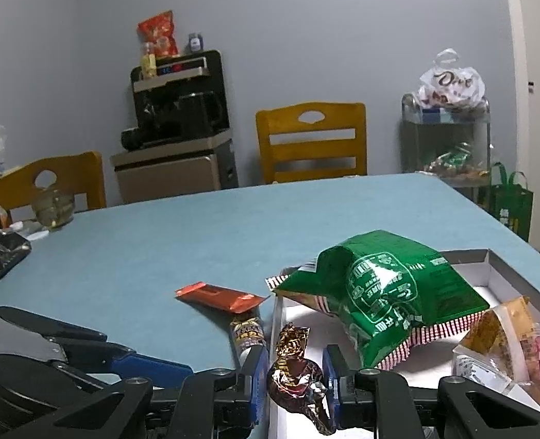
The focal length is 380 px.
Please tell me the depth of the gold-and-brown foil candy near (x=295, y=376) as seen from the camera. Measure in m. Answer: 0.127 meters
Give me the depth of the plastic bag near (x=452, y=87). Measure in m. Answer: 1.256 meters
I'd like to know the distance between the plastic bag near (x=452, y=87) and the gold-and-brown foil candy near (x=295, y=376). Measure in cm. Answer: 142.3 centimeters
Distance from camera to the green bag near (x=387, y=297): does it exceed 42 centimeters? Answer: no
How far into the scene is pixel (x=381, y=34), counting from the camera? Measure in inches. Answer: 57.3 inches
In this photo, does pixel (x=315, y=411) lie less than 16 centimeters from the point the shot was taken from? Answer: yes
